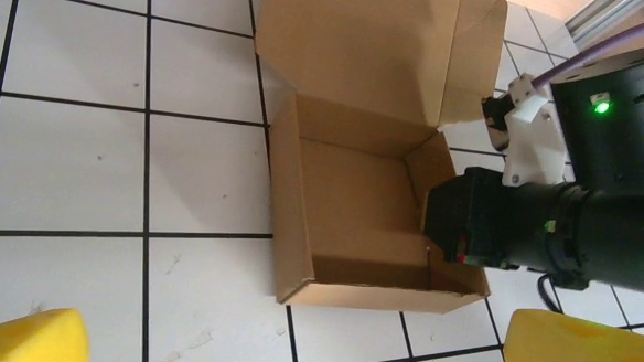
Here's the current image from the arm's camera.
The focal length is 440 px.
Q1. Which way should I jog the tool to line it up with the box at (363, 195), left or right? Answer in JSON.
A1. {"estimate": "right"}

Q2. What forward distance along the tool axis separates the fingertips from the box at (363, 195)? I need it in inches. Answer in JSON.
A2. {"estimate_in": 10.6}

